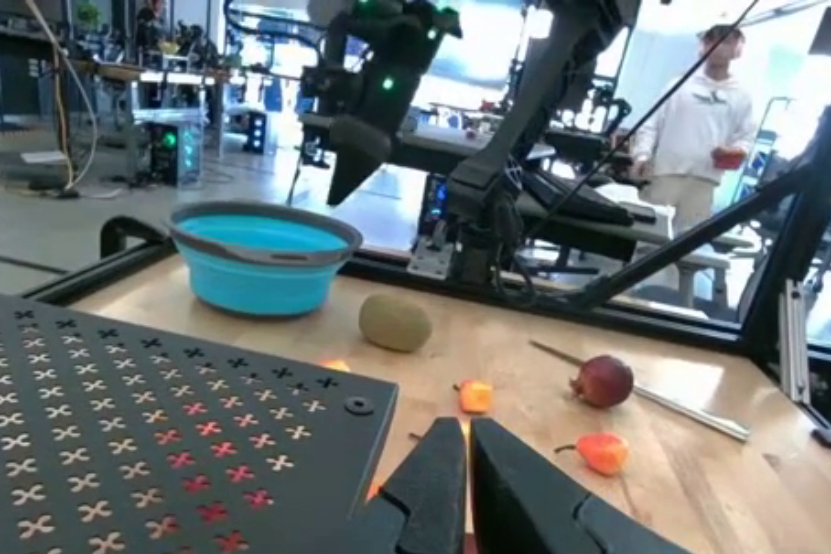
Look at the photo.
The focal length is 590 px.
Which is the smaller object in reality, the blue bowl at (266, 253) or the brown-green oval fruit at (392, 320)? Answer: the brown-green oval fruit
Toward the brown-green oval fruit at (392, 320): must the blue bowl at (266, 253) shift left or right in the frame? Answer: right
